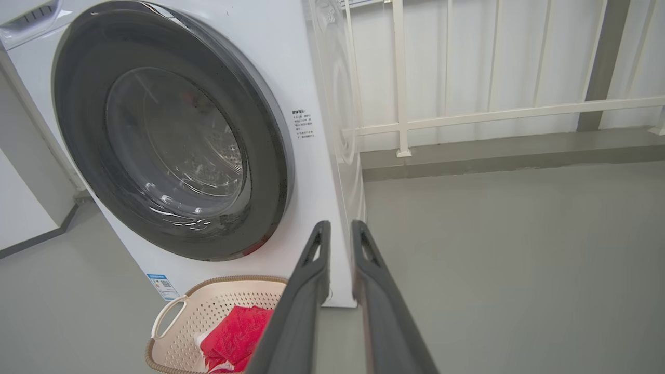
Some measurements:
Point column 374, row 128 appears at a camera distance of 139.6 centimeters.
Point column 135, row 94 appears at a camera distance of 49.8 centimeters.
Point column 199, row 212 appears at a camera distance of 60.0 centimeters.
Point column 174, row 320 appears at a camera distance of 59.0 centimeters.
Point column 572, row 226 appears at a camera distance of 81.3 centimeters.
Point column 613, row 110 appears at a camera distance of 118.4 centimeters.
